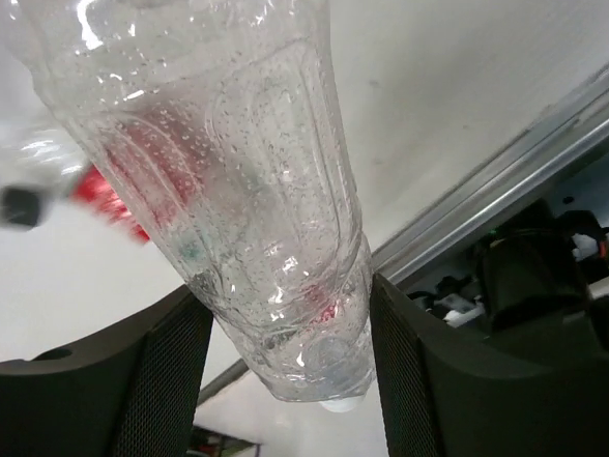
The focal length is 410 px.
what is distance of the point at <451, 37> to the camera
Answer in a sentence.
The camera sees the point at <451, 37> at a depth of 0.199 meters.
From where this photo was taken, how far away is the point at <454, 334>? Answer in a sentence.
The distance from the camera to the point at <454, 334> is 0.089 meters.
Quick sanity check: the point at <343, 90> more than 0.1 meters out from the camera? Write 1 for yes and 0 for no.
1
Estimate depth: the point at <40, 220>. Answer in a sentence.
The distance between the lens and the point at <40, 220> is 0.330 meters.
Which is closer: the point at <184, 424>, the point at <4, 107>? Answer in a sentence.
Between the point at <184, 424> and the point at <4, 107>, the lens is nearest to the point at <184, 424>.
